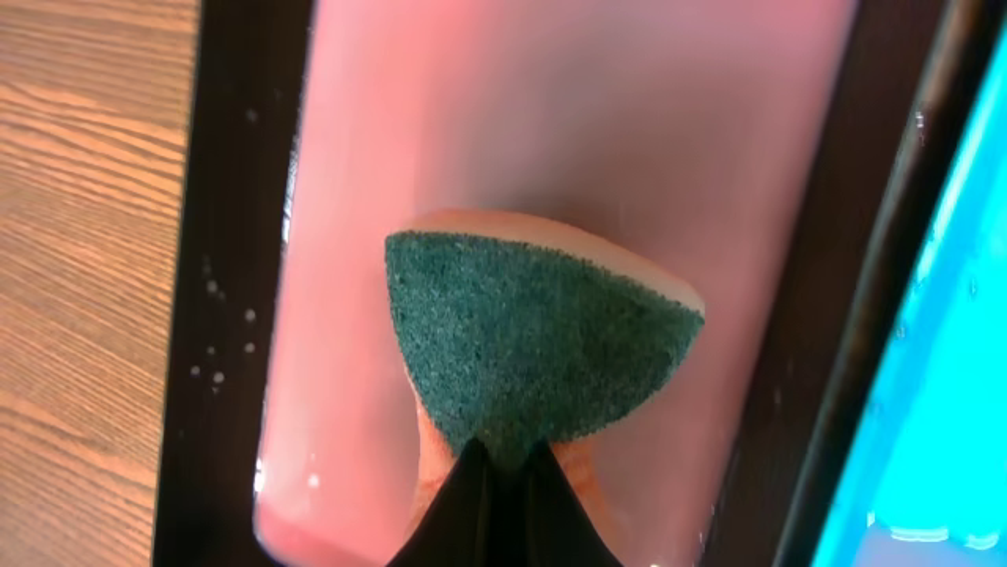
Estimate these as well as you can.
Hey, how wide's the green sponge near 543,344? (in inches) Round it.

2 in

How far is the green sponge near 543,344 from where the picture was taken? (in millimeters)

87 mm

